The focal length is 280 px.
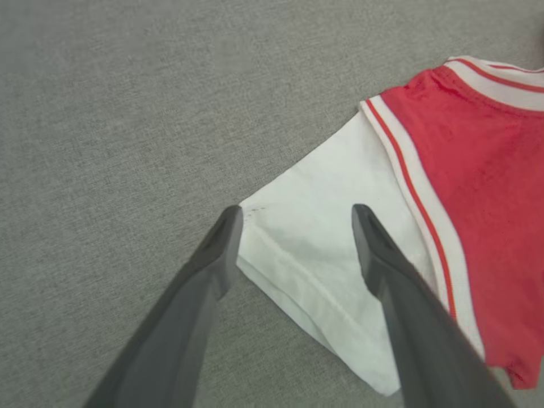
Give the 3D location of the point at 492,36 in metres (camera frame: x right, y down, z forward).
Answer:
(0.180, -0.137, 0.204)

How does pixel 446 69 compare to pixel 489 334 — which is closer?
pixel 489 334

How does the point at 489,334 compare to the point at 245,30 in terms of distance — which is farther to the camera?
the point at 245,30

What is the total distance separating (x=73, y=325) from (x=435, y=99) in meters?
0.252

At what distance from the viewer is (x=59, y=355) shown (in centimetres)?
14.6

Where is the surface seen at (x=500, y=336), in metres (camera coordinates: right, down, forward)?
(0.113, 0.066, 0.129)

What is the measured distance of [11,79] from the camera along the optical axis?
0.556ft

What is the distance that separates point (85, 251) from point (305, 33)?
19.6 centimetres

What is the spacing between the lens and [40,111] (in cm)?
16.6

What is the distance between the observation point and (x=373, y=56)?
0.622 ft

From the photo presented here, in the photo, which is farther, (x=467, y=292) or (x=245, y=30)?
(x=245, y=30)

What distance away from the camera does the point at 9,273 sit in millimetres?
150

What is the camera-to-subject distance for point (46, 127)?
16.4 centimetres

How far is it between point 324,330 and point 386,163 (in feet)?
0.353

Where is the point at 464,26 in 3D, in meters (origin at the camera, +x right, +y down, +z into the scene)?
(0.155, -0.143, 0.203)

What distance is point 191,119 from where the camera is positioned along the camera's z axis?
17.1 centimetres

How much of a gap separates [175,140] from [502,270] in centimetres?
19.6

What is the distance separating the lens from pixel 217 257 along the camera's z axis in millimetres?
80

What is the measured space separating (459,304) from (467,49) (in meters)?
0.192

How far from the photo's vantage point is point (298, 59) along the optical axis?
0.185 metres

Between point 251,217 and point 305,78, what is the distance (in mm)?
101
